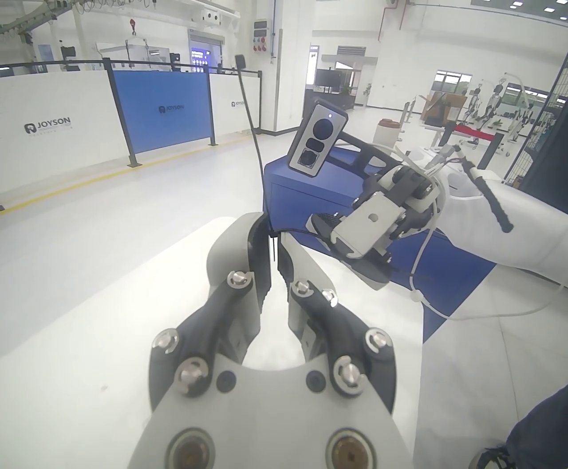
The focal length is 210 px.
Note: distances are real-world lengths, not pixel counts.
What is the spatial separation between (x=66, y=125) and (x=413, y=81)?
6.882m

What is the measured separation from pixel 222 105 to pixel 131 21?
8.609ft

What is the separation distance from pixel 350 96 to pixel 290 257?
668.3 cm

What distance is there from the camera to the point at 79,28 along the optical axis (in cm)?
320.4

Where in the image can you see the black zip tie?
[250,117]

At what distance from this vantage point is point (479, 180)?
6.65 inches

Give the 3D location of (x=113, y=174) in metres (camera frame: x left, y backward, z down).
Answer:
(2.002, -2.541, -0.741)

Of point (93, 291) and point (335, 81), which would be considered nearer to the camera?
point (93, 291)

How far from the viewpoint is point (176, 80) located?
2.762m

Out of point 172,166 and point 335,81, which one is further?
point 335,81

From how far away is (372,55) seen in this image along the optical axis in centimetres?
506.0

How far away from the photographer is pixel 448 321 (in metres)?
1.197

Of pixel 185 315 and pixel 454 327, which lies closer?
pixel 185 315

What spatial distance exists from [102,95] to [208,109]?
148.2cm

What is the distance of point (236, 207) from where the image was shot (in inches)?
80.30

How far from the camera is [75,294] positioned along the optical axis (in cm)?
116.8

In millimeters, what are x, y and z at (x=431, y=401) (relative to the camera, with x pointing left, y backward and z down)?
(-679, -867, 731)

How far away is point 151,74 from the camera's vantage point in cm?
248.1
